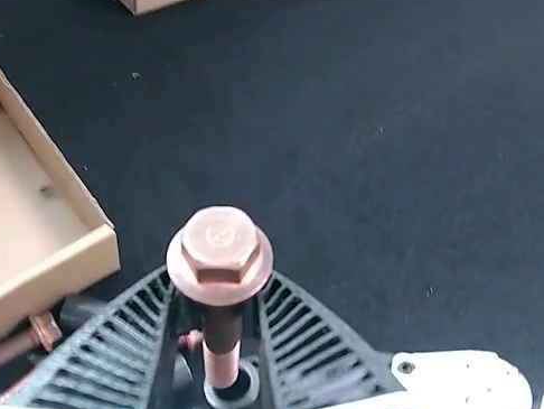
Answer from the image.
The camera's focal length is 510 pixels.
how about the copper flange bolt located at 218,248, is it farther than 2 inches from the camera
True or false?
true
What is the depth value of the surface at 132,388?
Estimated at 3.4 inches.
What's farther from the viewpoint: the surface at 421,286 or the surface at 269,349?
The surface at 421,286 is further away.
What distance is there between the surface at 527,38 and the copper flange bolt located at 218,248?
I get 20.7 inches.
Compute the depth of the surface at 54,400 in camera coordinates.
Depth: 3.3 inches.
